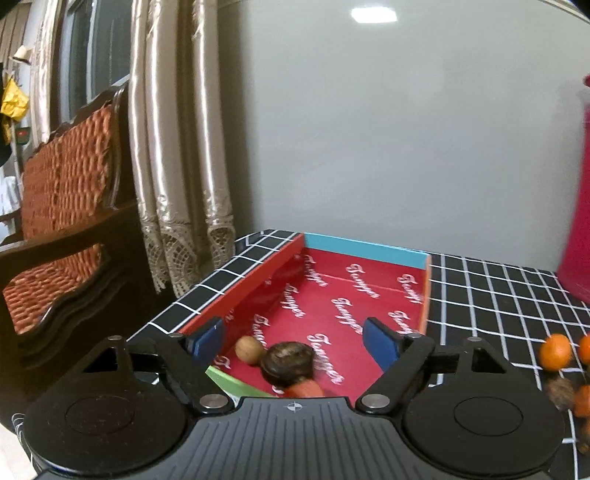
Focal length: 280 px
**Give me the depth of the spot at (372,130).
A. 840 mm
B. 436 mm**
B

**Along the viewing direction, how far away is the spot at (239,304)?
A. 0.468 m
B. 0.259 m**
B

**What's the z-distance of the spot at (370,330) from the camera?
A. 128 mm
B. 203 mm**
A

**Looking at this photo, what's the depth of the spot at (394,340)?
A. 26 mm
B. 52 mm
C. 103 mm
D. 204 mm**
C

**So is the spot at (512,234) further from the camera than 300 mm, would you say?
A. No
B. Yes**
B

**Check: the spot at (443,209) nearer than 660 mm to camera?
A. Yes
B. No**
A

